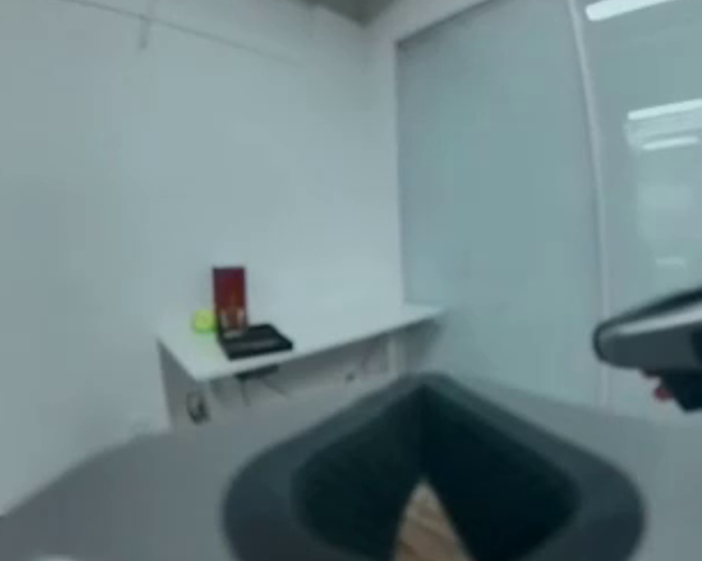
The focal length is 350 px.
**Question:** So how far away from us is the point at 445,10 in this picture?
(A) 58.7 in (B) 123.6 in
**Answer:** (A) 58.7 in

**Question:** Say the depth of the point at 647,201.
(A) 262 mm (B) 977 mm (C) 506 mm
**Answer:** (B) 977 mm

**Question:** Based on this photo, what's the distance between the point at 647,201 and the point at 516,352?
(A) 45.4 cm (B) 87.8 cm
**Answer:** (B) 87.8 cm

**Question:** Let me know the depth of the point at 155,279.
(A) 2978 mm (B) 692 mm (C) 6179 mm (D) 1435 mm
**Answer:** (D) 1435 mm

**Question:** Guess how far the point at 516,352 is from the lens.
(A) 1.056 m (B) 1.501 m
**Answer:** (B) 1.501 m

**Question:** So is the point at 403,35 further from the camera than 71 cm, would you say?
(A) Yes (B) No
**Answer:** (A) Yes

